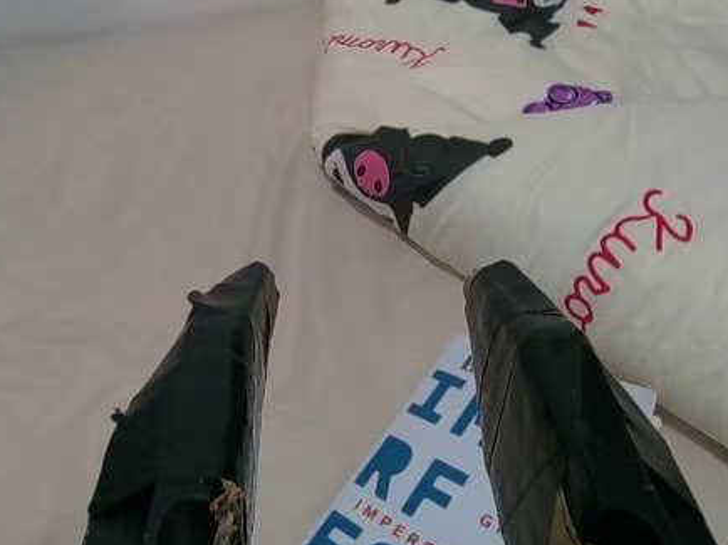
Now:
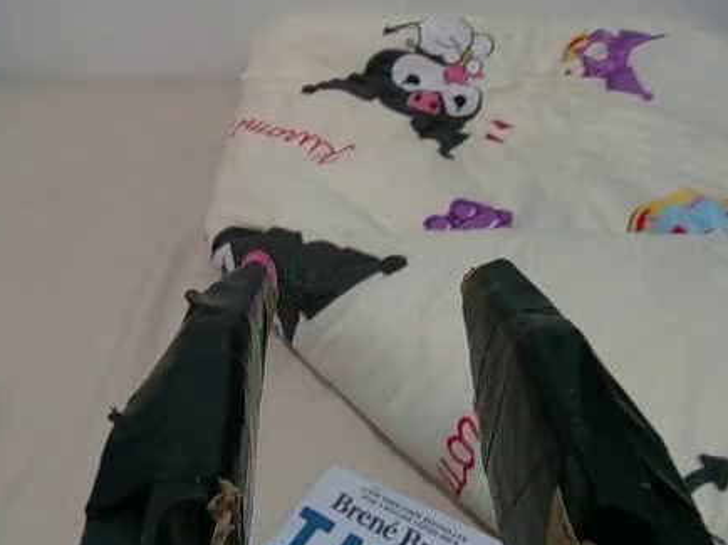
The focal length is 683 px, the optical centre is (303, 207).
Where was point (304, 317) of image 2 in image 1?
[417, 207]
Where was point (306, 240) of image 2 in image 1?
[413, 135]
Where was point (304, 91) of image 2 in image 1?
[388, 1]
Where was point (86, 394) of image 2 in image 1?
hidden
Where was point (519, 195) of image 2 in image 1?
[616, 75]
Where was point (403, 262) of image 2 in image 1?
[509, 144]
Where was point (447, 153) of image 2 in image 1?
[538, 43]
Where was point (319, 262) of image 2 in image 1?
[428, 153]
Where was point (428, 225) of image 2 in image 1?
[527, 112]
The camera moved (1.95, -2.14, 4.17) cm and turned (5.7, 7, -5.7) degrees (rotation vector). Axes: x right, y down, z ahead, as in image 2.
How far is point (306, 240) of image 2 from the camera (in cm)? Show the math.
In image 1: (413, 135)
Lens distortion: small
Without the rotation = (413, 135) rotated by (-5.7, -7, 5.7) degrees = (331, 211)
Disparity in y = 211 − 240 = -29 px
Pixels from centre = 211 − 207 = 4 px
Depth = (focal length × move down − pixels from centre × move ahead) / disparity = (683 × (-2.14) − 4 × 4.17) / (-29) = (-1461.62 − 16.68) / (-29) = -1478.3 / (-29) = 51.0 cm
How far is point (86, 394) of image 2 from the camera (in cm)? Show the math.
In image 1: hidden, so can't triangulate
Estimated depth ≈ 51.5 cm
